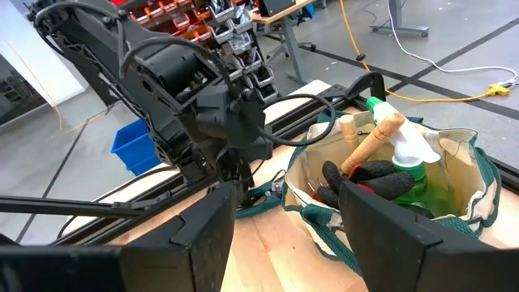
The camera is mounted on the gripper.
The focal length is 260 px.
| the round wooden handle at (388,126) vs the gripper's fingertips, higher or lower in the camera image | Higher. |
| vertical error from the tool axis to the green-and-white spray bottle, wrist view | 90 mm down. |
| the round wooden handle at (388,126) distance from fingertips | 165 mm. |
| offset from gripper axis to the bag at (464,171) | 168 mm right, 44 mm down. |
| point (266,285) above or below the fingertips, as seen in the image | Below. |
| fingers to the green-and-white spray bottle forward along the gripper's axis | 145 mm. |
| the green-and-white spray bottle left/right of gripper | Right. |
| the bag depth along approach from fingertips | 111 mm. |
